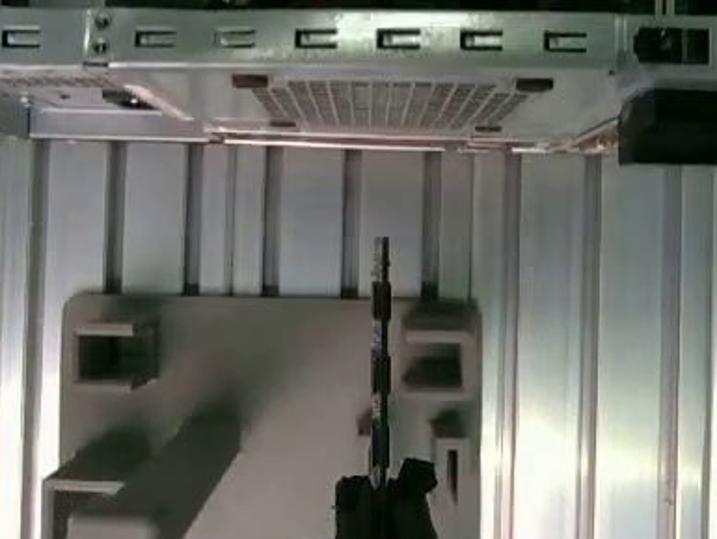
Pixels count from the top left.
[request] Tell which is farther away: the point at x=704, y=19 or the point at x=345, y=390.
[reply] Of the point at x=704, y=19 and the point at x=345, y=390, the more remote from the camera is the point at x=345, y=390.
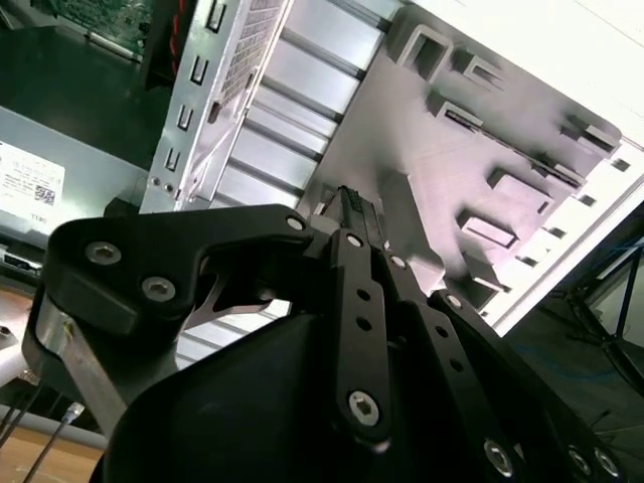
[request] Tell which is farther away: the point at x=243, y=327 or the point at x=473, y=47.
[reply] Of the point at x=243, y=327 and the point at x=473, y=47, the more remote from the camera is the point at x=243, y=327.
